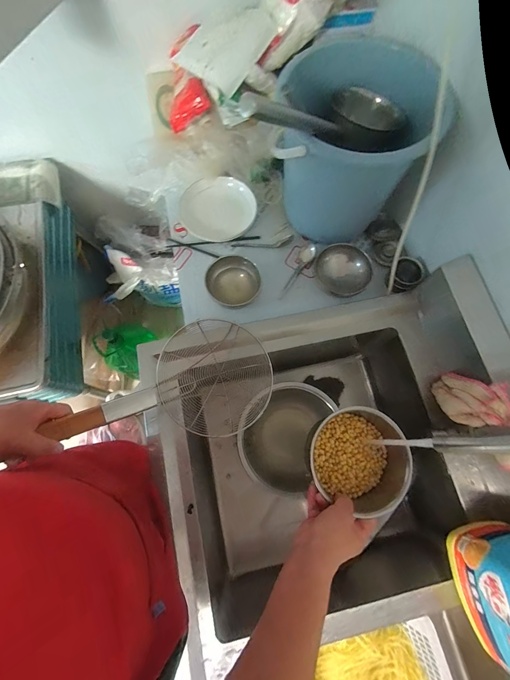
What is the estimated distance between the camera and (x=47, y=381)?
2.664 ft

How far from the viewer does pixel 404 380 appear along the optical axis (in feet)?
2.876

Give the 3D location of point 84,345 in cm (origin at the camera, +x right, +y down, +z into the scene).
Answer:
(-78.7, 2.6, 137.4)

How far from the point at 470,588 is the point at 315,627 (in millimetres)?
344

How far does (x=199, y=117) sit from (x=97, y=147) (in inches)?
26.23

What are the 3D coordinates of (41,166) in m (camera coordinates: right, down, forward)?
(-0.737, -0.596, 1.025)

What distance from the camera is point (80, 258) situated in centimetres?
133.6

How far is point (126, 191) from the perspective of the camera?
1.259m

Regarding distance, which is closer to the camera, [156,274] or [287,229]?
[287,229]

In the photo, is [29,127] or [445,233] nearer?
[445,233]

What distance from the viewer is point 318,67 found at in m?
0.583

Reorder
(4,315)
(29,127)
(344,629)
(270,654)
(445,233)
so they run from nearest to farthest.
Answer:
(270,654), (344,629), (445,233), (4,315), (29,127)

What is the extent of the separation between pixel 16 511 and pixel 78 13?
44.00 inches

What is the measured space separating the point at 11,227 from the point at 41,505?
1.047 meters

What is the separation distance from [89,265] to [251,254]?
959mm

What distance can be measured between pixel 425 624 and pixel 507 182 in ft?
3.158

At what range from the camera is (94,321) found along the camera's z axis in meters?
1.511

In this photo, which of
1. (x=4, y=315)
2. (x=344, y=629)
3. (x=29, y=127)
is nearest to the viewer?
(x=344, y=629)

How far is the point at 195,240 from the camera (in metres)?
0.792

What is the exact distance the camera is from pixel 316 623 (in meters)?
0.339

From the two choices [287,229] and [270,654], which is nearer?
[270,654]

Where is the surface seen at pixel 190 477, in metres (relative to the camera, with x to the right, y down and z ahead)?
(-0.134, 0.284, 0.615)

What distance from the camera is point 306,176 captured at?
2.163 ft
